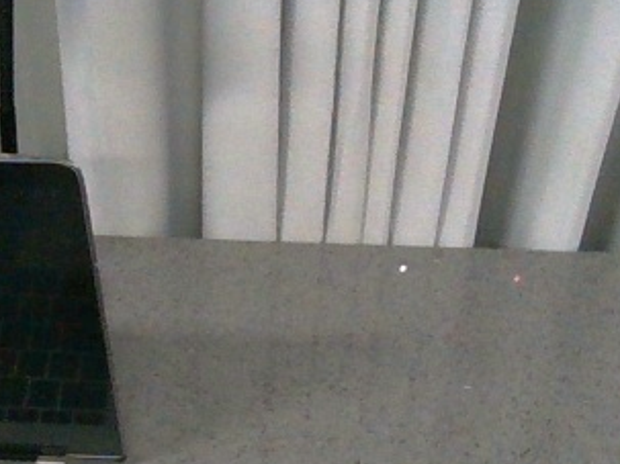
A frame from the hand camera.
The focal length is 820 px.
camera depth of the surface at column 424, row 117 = 582 millimeters
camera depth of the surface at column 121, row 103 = 567 millimeters
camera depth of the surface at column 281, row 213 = 631 millimeters
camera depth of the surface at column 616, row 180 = 656 millimeters
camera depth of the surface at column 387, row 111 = 578 millimeters
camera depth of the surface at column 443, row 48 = 548 millimeters
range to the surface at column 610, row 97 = 583 millimeters
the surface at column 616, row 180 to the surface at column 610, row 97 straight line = 95 millimeters
